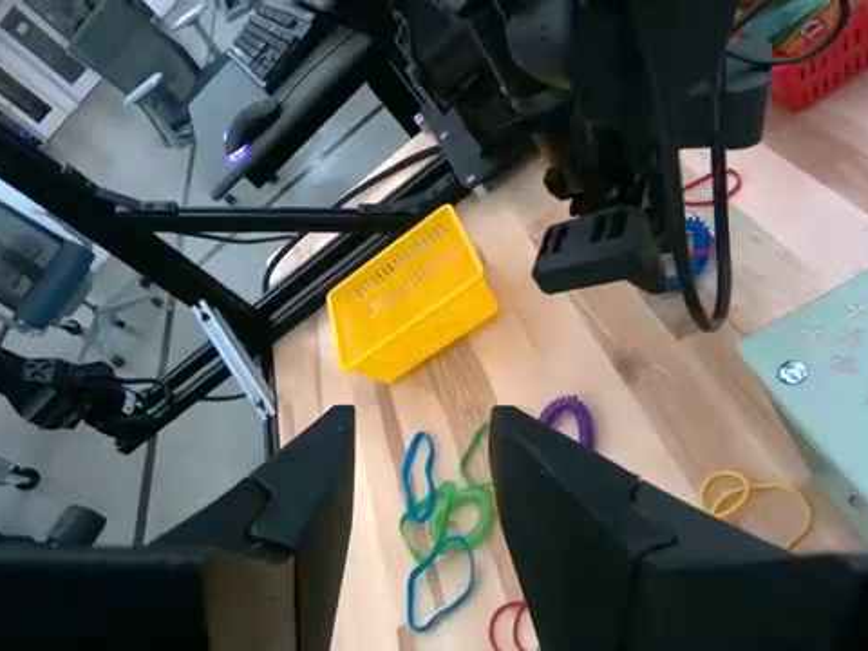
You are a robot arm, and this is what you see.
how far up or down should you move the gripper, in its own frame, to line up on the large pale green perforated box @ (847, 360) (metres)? Move 0.026 m down.
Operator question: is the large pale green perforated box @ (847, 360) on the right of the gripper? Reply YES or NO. YES
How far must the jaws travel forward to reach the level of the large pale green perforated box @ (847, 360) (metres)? Still 0.093 m.
